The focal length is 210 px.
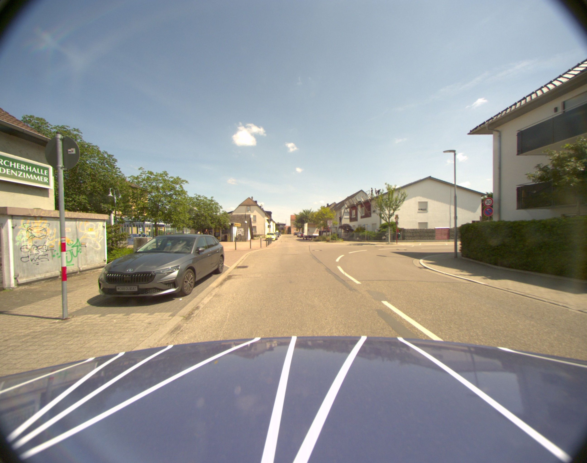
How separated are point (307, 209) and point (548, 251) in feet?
185

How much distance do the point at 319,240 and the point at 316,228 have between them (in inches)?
297

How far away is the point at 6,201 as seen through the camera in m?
6.94

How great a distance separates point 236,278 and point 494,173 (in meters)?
17.1

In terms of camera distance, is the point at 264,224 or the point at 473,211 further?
the point at 264,224

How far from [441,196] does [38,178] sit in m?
36.4

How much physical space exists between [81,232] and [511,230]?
51.5 ft

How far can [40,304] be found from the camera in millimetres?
4785

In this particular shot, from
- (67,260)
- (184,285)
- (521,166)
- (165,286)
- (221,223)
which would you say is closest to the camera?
(165,286)

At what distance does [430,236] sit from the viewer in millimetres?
25802

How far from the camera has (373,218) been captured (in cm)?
3112

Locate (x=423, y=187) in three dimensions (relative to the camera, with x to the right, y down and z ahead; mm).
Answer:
(17816, -6431, 28407)

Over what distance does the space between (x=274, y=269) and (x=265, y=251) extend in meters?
7.68

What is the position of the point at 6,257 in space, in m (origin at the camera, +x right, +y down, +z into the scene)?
(-7.34, 0.60, 5.25)

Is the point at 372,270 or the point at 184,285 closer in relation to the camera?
the point at 184,285

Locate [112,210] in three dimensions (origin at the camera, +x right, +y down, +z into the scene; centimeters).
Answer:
(-1466, -186, 1663)

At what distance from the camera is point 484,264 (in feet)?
31.0

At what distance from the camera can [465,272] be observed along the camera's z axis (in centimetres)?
836

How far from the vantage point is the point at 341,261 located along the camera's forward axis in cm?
1078

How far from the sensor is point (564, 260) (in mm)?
6372

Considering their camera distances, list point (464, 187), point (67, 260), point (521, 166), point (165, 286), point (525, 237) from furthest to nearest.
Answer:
point (464, 187), point (521, 166), point (525, 237), point (67, 260), point (165, 286)

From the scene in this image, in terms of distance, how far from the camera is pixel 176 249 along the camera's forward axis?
656 centimetres

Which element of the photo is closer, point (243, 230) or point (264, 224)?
point (243, 230)
